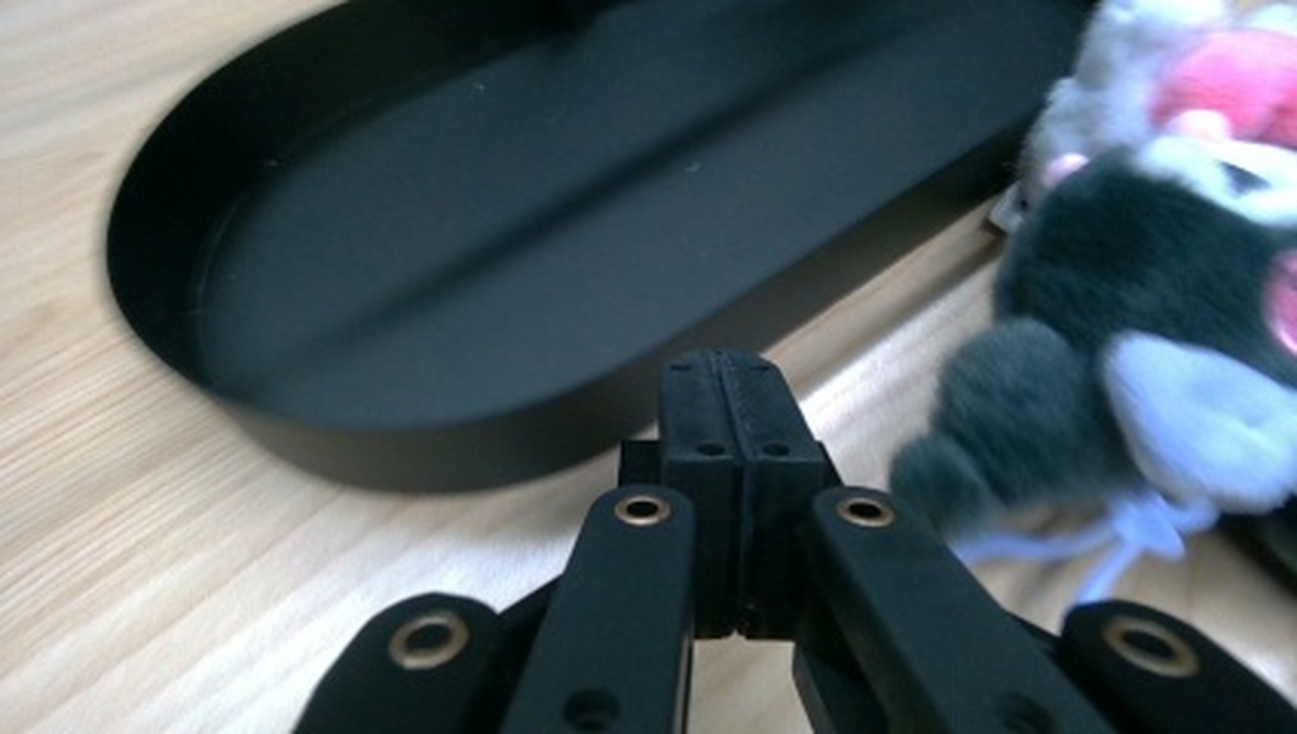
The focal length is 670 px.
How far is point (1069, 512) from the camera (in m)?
0.129
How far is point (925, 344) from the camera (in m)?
0.153
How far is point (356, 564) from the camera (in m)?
0.132
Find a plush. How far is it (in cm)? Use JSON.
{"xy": [1160, 307], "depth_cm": 10.1}
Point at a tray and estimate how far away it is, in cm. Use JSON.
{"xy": [506, 243], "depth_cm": 17.4}
